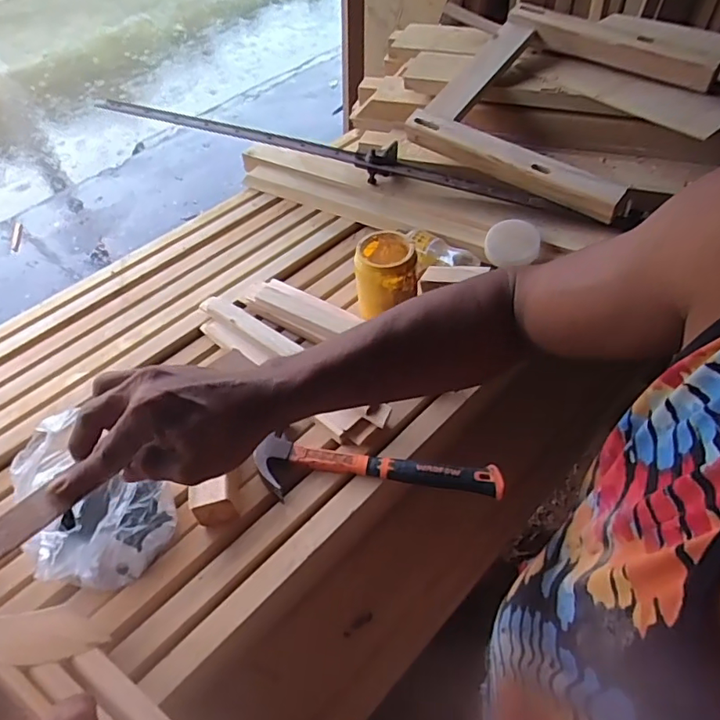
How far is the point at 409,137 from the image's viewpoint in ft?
3.364

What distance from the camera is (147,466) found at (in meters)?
0.383

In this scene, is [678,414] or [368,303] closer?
[678,414]

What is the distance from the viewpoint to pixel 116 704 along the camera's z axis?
484 millimetres

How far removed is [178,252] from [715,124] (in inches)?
38.88

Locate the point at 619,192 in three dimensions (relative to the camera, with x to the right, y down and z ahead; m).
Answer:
(0.419, -0.270, 0.844)

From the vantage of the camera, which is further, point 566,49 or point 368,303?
point 566,49

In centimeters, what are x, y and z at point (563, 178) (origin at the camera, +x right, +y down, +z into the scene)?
(34.1, -30.5, 87.8)

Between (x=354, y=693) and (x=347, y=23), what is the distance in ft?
7.126

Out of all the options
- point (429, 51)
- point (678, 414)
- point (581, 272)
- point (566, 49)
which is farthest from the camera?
point (429, 51)

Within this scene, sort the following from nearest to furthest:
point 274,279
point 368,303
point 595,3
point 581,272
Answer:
point 581,272 < point 368,303 < point 274,279 < point 595,3

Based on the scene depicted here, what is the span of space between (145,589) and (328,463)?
0.256 meters

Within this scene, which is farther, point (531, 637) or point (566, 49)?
point (566, 49)

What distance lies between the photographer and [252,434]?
380 millimetres

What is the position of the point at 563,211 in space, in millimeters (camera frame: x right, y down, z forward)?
(346, -253, 893)

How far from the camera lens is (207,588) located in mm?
619

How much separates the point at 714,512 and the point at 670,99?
3.059 feet

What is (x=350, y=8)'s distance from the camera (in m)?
2.015

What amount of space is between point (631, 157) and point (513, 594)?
2.942 ft

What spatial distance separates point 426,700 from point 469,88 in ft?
4.355

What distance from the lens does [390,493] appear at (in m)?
0.778

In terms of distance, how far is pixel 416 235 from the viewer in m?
0.926

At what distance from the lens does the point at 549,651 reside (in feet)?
1.213
